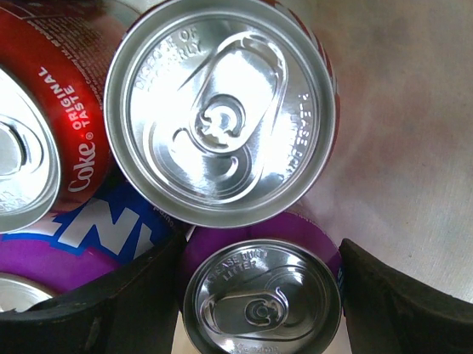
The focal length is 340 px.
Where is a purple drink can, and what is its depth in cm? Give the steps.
Location: (259, 295)
Endpoints: (182, 310), (337, 284)
Span in the image = √((337 - 182)² + (310 - 284)²) = 157 px
True span ≈ 5.1 cm
Depth = focal length × true span / span in the image = 340 × 5.1 / 157 = 11.0 cm
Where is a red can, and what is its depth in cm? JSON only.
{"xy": [59, 42], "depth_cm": 9.2}
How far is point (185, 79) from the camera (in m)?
0.082
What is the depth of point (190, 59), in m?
0.081
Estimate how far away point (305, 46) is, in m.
0.081
